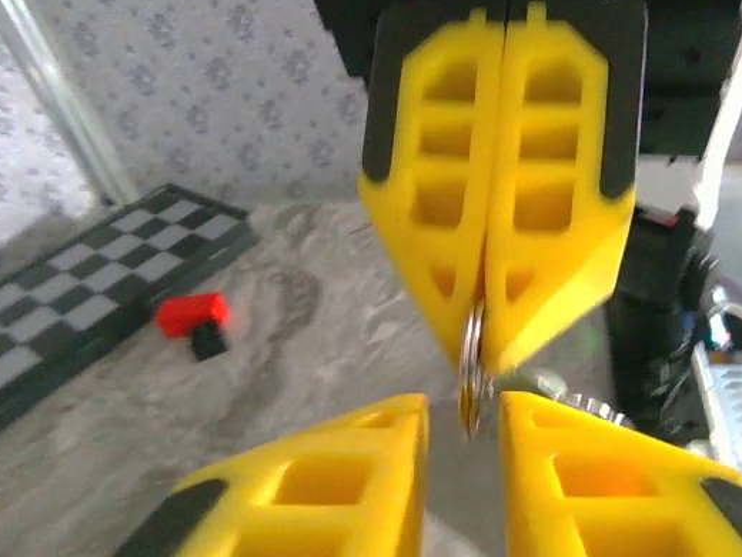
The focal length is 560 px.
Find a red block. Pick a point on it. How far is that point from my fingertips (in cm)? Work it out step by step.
Where the fingertips would meet: pixel (461, 426), depth ≈ 9.3 cm
Red block: pixel (189, 313), depth ≈ 56.7 cm
Forward = object depth - fingertip depth = 56.7 - 9.3 = 47.4 cm
Right of the fingertips ≈ -27.0 cm
Down from the fingertips ≈ 6.5 cm
Straight-line distance = √(forward² + right² + down²) = √(47.4² + (-27.0)² + 6.5²) = 54.9 cm
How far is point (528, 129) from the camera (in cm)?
10.2
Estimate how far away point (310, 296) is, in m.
0.608
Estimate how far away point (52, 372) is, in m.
0.528
